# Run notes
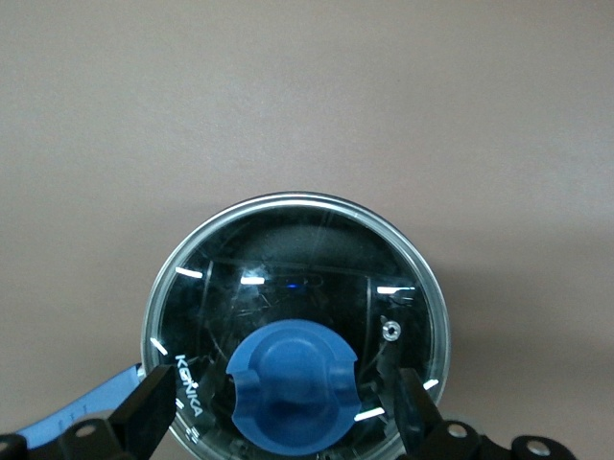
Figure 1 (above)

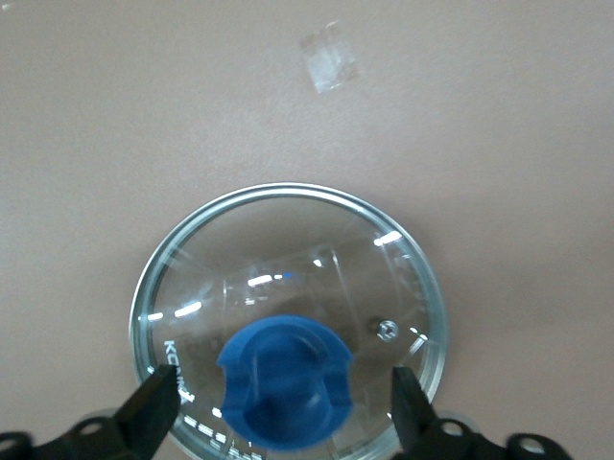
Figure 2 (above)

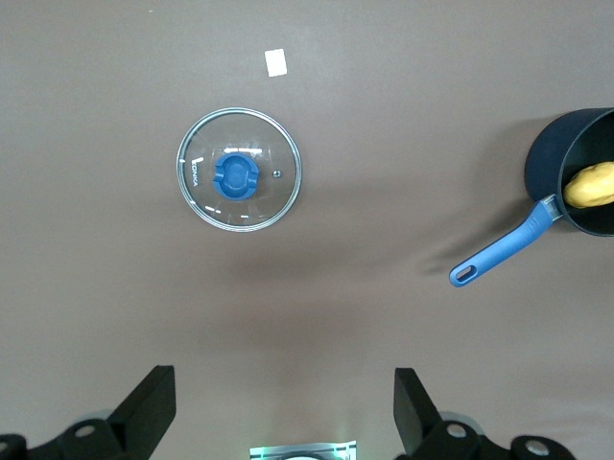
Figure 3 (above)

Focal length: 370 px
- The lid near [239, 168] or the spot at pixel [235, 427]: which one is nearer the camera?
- The lid near [239, 168].
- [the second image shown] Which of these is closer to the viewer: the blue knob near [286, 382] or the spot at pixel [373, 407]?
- The blue knob near [286, 382].
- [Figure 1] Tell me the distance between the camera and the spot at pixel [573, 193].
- Roughly 28.6 cm.
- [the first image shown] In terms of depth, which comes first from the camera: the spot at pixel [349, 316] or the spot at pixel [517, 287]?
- The spot at pixel [349, 316].
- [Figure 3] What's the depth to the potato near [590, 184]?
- Roughly 47.9 cm.
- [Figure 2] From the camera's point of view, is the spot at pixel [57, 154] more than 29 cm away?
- No.
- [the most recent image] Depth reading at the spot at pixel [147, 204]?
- Roughly 52.4 cm.
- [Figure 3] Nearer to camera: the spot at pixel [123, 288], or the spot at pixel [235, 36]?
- The spot at pixel [235, 36].
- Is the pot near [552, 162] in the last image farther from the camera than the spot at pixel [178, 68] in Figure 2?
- Yes.
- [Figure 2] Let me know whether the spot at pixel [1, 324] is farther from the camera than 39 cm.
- No.
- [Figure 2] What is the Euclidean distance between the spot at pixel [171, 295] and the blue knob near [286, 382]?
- Roughly 8.1 cm.
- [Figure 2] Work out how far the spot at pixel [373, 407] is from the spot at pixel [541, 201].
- Roughly 14.6 cm.
